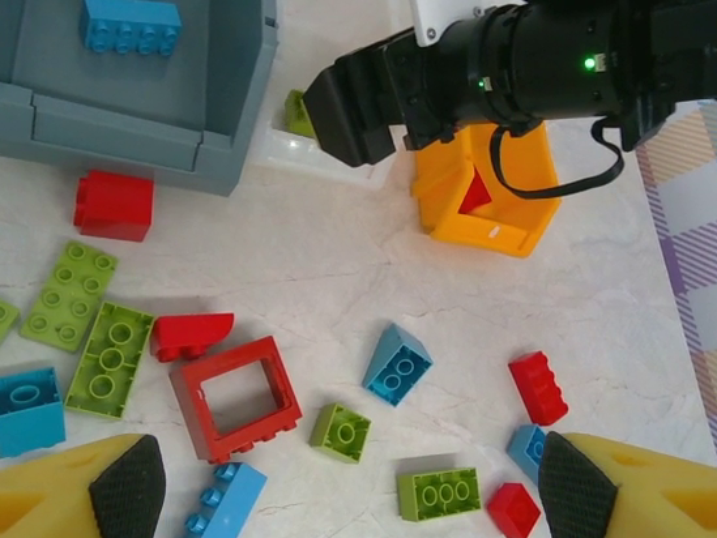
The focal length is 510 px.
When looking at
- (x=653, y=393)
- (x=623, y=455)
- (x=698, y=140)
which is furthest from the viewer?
(x=698, y=140)

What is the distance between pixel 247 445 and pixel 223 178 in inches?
6.76

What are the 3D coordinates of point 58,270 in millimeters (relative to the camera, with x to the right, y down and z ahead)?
(-178, 1, 298)

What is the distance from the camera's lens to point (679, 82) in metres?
0.192

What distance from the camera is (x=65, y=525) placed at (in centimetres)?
6.2

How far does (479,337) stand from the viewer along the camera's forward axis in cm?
48.4

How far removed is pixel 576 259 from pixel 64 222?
1.734 feet

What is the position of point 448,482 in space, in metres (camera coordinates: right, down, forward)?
(0.070, 0.165, 0.397)

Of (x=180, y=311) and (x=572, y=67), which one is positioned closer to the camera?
(x=572, y=67)

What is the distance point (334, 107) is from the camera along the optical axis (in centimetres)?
29.6

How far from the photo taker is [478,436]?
1.463 feet

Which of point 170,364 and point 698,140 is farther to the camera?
point 698,140

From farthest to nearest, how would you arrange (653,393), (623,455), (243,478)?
(653,393) → (243,478) → (623,455)

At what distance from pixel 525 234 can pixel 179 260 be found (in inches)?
12.60

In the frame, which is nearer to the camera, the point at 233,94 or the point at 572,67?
the point at 572,67

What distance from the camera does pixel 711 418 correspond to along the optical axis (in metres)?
0.710

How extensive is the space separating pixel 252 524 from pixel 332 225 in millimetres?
232

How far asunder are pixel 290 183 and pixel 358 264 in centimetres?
8.8

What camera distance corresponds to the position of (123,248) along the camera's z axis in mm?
336

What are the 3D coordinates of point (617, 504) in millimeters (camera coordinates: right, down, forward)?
(35, 32, 69)

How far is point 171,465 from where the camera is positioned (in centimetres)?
31.1

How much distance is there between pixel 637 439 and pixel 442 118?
471 millimetres

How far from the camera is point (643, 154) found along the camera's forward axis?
837 mm
